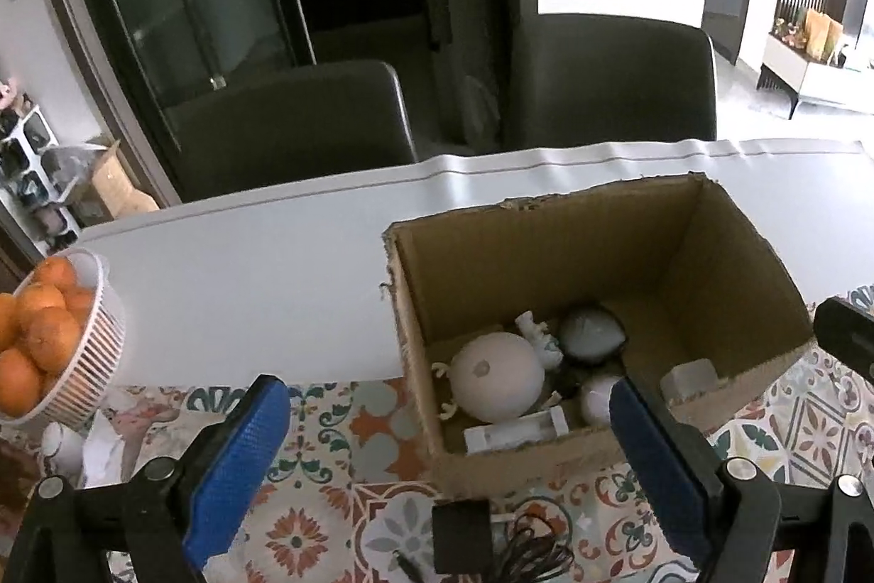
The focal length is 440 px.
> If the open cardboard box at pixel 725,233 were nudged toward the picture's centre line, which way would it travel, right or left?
left
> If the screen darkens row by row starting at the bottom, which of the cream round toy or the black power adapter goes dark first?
the black power adapter
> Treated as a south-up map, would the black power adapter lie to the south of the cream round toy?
no
